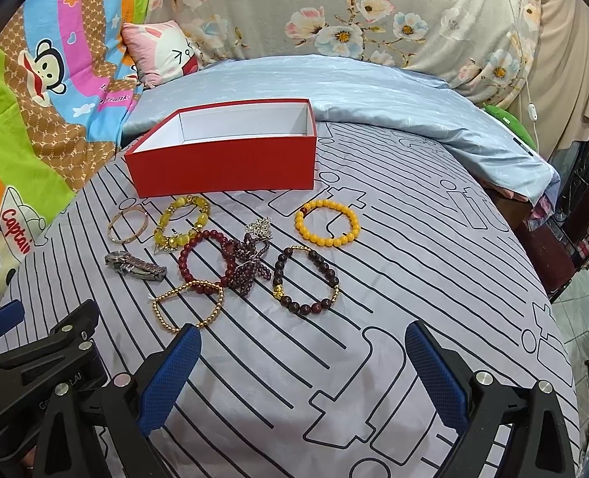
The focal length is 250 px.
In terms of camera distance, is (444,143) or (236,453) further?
(444,143)

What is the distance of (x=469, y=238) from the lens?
0.236m

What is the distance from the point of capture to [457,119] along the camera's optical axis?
0.547 m

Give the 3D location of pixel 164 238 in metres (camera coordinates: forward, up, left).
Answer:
(0.230, 0.002, 0.130)

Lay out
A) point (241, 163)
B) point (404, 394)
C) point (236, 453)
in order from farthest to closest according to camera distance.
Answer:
point (241, 163), point (404, 394), point (236, 453)

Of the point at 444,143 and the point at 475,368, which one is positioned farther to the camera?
the point at 444,143

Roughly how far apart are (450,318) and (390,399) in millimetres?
87

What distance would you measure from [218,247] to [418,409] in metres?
0.212

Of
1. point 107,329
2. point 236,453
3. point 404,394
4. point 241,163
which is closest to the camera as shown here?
point 236,453

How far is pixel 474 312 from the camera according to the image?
0.564 ft

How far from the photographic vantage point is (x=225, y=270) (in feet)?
0.692

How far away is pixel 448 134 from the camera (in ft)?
1.456

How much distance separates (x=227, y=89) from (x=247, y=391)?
26.35 inches

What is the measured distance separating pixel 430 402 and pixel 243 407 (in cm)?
12.5

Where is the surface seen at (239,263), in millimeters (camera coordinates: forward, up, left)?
(216, -21, 48)

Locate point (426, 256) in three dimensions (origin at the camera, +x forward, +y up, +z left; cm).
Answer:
(21.8, -1.5, -12.6)

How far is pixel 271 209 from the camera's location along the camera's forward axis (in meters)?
0.264

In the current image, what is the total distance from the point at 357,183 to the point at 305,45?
1.062 meters

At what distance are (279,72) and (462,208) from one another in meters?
0.794

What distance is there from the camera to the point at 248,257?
0.704ft

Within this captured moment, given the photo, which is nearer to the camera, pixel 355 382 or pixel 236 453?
pixel 236 453

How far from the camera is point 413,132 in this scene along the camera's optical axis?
17.91 inches

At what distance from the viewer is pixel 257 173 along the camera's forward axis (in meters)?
0.271
